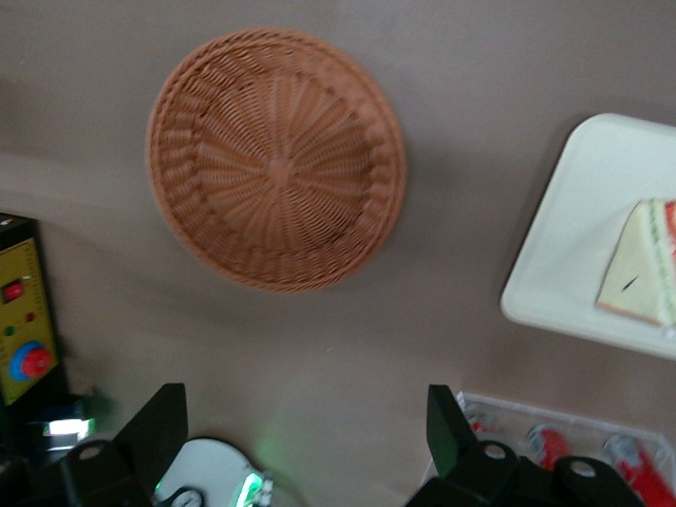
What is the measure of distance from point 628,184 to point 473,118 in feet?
0.633

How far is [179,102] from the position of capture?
0.448 m

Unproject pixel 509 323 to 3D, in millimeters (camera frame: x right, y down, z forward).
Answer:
(230, 88, 557)

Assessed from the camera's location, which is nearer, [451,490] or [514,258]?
[451,490]

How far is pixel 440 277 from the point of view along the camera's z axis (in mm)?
541

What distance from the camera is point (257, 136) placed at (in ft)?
1.582

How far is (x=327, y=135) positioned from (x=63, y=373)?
60.9 centimetres

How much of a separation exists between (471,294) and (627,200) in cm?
20.9

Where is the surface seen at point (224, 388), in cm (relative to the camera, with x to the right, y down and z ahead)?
(-19.1, 21.2, 66.9)

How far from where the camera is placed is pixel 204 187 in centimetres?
52.0

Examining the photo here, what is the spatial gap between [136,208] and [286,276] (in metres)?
0.230

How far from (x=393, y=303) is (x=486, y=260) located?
13.5cm

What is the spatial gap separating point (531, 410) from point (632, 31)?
1.632 ft

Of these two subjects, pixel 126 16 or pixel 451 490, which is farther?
pixel 126 16

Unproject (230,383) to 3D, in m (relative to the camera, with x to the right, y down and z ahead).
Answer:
(-0.179, 0.203, 0.665)

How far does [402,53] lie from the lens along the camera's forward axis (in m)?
0.438

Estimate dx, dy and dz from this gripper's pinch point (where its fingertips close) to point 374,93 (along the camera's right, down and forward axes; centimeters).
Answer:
(4.6, -22.0, 24.9)

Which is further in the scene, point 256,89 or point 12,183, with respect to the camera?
point 12,183

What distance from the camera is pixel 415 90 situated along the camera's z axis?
45.2 cm

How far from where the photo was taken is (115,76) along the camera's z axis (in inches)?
19.18

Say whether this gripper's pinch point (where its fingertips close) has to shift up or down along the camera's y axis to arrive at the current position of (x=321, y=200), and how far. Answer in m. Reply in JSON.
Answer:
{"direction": "up", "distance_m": 0.125}

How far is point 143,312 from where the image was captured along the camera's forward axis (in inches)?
24.66

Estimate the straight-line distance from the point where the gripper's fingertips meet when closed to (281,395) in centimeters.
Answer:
53.1

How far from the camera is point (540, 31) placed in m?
0.415

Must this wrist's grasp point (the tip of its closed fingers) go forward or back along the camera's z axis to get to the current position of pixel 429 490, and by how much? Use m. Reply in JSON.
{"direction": "back", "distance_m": 0.080}

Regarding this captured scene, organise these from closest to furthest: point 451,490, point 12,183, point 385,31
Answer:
1. point 451,490
2. point 385,31
3. point 12,183

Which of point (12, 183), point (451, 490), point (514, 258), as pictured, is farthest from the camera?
point (12, 183)
